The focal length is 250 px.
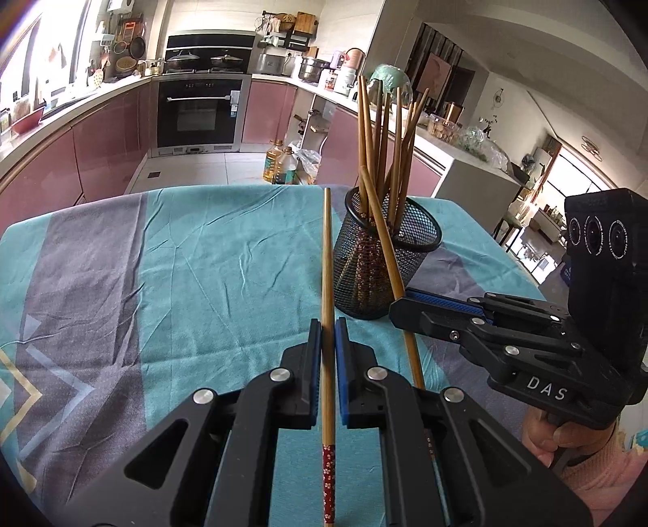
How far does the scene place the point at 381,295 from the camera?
21.7cm

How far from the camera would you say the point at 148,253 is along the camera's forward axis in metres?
0.211

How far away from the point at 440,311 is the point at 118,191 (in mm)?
1707

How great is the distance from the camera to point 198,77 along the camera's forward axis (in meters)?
1.436

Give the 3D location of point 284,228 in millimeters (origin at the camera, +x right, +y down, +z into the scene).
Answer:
(-50, -42, 298)

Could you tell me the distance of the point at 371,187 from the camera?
0.199 meters

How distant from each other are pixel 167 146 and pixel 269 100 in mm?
1015

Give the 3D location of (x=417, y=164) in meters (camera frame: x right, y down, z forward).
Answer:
(0.304, -0.326, 0.746)

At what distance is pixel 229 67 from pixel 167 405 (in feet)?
7.995

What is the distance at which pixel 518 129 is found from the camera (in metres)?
3.646

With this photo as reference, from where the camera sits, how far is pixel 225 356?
0.171 metres

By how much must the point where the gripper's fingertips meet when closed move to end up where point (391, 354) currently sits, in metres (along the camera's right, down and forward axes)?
(0.060, 0.048, 0.080)

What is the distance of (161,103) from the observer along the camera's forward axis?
4.714 ft

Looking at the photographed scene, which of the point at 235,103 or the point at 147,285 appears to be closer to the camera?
the point at 147,285

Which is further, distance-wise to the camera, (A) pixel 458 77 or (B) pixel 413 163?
(A) pixel 458 77

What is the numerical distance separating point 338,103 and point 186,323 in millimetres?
1321

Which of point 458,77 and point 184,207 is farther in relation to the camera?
point 458,77

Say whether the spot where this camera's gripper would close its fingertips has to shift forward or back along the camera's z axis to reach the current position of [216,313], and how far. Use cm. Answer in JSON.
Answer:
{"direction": "forward", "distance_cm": 6.4}

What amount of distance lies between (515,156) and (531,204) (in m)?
1.209

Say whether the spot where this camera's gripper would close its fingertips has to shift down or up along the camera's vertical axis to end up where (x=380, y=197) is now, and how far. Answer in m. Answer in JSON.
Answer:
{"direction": "up", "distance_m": 0.093}

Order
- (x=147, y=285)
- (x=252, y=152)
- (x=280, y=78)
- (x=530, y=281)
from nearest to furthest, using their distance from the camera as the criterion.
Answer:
(x=147, y=285) < (x=530, y=281) < (x=280, y=78) < (x=252, y=152)

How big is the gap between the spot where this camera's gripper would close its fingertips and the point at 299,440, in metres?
0.090

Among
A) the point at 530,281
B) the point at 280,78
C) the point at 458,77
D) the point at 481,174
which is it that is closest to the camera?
the point at 530,281

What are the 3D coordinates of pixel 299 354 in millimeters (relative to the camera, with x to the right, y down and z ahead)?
(-11, 36, 93)

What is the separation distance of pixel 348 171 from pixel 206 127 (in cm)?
155.2

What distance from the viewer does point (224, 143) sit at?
1.999 m

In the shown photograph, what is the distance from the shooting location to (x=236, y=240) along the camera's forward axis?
26.4 cm
